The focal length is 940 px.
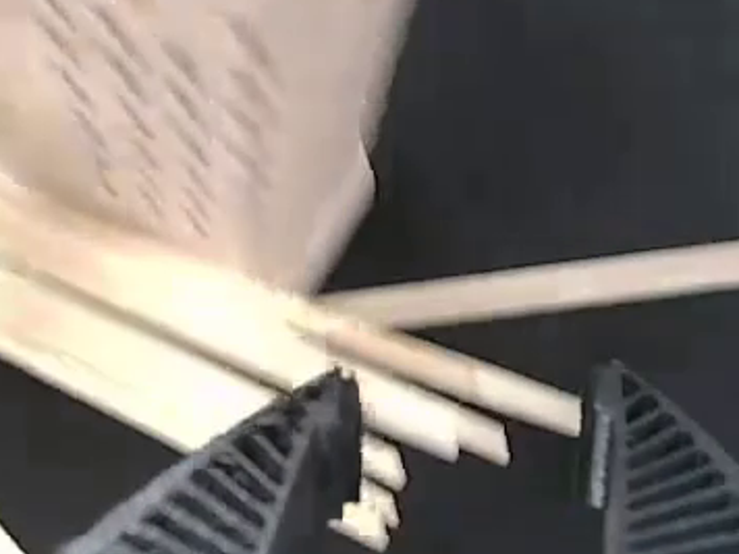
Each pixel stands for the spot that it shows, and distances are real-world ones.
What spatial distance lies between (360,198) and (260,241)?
4.5 cm

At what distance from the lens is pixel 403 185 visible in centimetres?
28.9

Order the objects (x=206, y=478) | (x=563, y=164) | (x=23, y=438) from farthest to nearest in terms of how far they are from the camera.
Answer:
(x=563, y=164) → (x=23, y=438) → (x=206, y=478)

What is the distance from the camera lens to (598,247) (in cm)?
28.9

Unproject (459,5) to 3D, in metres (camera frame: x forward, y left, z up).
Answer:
(0.314, -0.031, 0.092)

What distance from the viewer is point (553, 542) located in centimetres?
25.8

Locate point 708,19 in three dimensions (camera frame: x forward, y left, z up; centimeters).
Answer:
(32.3, -11.9, 9.0)

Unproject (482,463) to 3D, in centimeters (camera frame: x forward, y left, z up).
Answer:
(26.2, -3.1, -5.1)

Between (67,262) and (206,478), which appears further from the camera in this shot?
(67,262)

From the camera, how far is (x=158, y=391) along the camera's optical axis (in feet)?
0.842

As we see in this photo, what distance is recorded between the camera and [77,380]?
256 mm

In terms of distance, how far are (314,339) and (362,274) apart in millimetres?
26

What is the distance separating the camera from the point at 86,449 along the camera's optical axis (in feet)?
0.830

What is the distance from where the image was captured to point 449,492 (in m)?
0.259

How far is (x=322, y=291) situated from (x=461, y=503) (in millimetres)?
71

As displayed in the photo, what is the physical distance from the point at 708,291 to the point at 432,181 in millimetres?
92

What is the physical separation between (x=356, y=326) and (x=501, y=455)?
5.4 cm

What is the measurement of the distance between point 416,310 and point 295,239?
4.8cm

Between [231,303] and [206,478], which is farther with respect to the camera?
[231,303]

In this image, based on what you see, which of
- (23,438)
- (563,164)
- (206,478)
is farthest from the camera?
(563,164)

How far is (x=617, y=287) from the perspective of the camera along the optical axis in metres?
0.285

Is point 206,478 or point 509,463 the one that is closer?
point 206,478

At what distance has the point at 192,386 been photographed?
257mm
